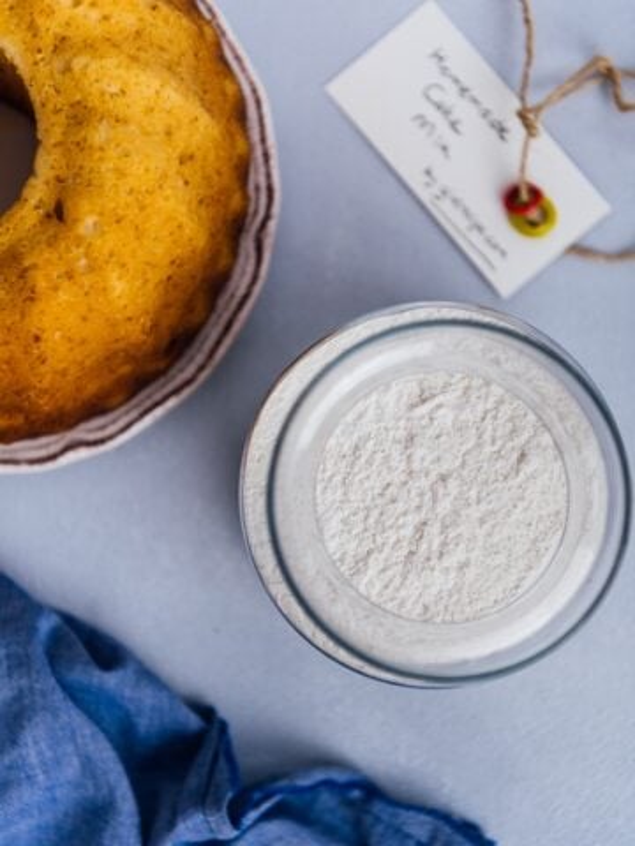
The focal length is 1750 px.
Check: the white flour in jar at (441, 497) nearer than 10 inches to camera? True or false?
=> false
What's the depth of the surface at (376, 429) in this frame in inches?
=> 19.9
What is the depth value of the surface at (44, 450) in inches?
=> 21.1
Tell me how far into the scene the surface at (166, 672) sits, measured from the camera. (Unit: inches)
=> 22.4
The surface at (376, 429) from the white flour in jar at (441, 497), distance in inches?
=> 1.1
Work out how far the surface at (166, 672) is from the surface at (145, 580). (Unit: inches)
=> 1.2
